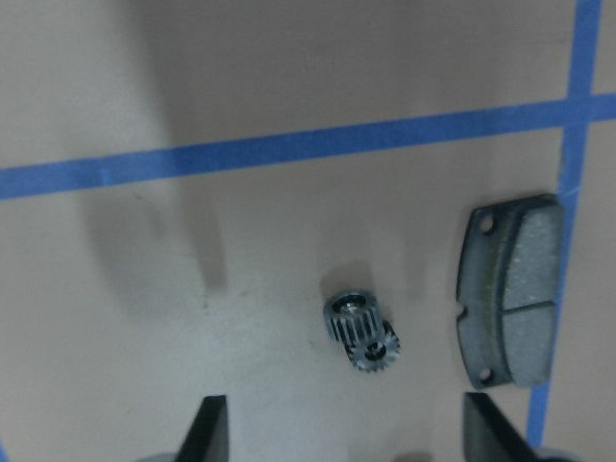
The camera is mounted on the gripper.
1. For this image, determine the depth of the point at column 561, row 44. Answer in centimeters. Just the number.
17
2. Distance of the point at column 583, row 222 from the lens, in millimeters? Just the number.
201
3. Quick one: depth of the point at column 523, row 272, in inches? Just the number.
8
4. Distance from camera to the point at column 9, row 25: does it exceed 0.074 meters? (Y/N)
Y
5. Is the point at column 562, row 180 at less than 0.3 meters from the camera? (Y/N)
Y
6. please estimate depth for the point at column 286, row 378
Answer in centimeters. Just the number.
20
